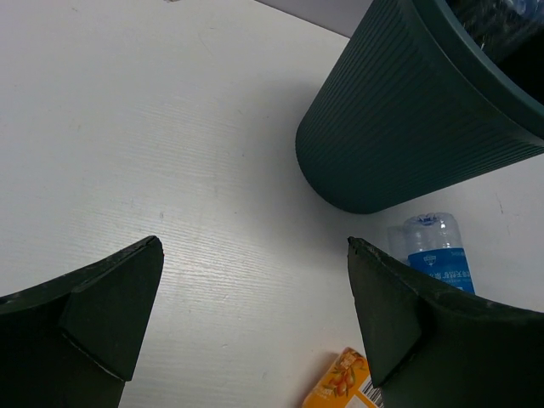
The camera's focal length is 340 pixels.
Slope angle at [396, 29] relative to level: 78 deg
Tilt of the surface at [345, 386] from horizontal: 57 deg
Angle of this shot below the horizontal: 62 deg
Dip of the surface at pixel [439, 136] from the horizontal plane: 81 deg
